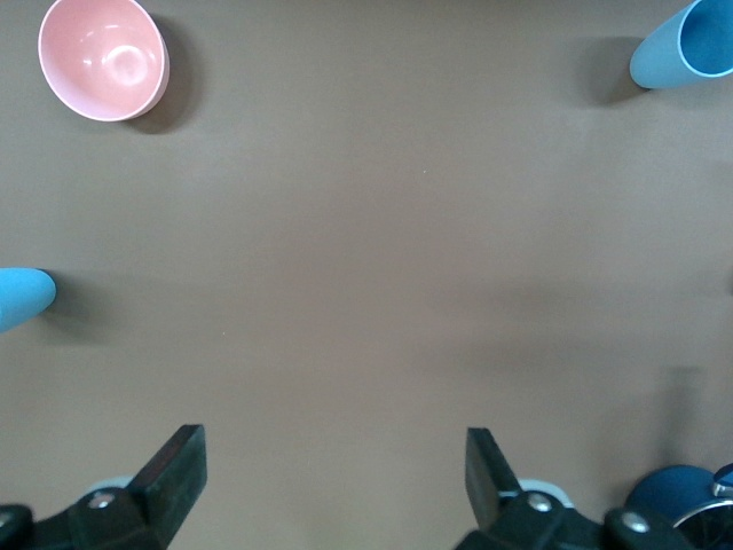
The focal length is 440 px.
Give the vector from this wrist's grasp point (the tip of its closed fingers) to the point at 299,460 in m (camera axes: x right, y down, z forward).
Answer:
(-0.089, 0.202, 0.467)

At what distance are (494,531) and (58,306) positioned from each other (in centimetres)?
66.4

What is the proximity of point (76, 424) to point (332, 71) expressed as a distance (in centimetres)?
59.5

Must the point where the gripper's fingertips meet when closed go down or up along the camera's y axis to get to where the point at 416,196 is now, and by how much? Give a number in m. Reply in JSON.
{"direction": "up", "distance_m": 0.160}

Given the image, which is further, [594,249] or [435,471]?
[435,471]

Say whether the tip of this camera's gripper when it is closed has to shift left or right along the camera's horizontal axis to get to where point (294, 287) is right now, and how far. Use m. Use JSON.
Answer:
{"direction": "left", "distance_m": 0.086}

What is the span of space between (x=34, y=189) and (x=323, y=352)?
42.3 cm

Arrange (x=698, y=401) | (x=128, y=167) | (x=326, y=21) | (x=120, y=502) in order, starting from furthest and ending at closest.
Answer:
(x=698, y=401) > (x=128, y=167) > (x=326, y=21) > (x=120, y=502)

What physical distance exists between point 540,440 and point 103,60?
2.432 feet

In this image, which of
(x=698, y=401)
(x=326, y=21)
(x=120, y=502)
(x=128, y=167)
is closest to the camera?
(x=120, y=502)

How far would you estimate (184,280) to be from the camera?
1.900 feet

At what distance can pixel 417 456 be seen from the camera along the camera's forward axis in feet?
2.060

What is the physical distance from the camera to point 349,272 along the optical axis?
57.5 centimetres

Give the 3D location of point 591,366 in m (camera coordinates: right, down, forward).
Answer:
(0.302, 0.121, 0.599)

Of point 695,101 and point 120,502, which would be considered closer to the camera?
point 120,502

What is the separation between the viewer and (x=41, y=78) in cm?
53.1

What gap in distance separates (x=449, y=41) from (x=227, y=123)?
283 millimetres

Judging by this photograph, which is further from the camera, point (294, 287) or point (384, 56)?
point (294, 287)

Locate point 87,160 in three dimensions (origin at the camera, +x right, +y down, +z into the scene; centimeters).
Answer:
(-35.3, -14.5, 55.0)

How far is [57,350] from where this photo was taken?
23.62 inches

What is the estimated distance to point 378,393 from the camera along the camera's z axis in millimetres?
609

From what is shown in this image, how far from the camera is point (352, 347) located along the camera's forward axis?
1.955ft

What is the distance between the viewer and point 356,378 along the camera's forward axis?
0.605 meters

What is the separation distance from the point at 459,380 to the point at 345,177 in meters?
0.312

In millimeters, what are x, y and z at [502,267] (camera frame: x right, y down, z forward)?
(172, -12, 573)

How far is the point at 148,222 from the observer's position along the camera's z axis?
56.5 cm

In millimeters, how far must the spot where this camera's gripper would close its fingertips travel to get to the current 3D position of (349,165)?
432
